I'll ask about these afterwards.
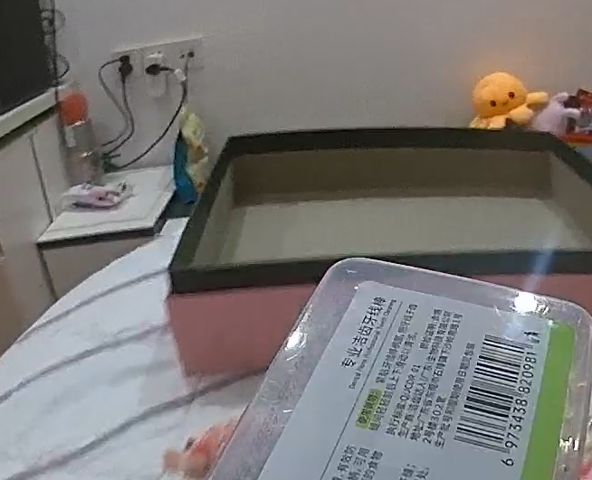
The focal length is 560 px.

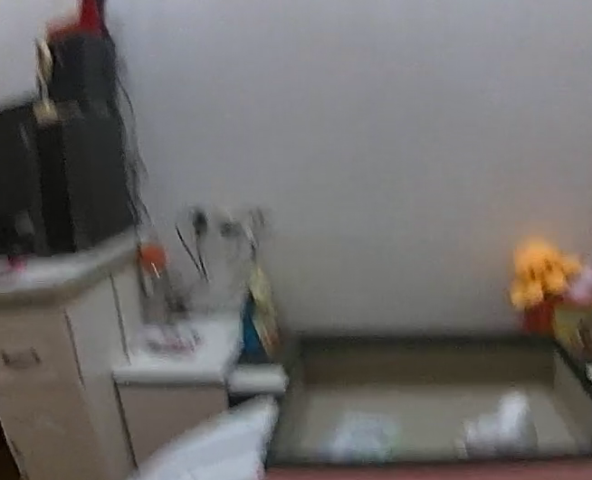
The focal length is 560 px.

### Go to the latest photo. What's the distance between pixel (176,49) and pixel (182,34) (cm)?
About 4.5 cm

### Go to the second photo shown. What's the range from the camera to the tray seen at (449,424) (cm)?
About 47.1 cm

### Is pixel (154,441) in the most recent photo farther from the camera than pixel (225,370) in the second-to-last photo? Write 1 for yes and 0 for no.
1

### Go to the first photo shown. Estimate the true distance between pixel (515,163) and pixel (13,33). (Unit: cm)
About 119.2 cm

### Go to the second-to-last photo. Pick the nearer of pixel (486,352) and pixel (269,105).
Pixel (486,352)

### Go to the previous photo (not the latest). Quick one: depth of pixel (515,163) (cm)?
About 44.9 cm

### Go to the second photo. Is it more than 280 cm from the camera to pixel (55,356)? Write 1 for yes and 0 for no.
0

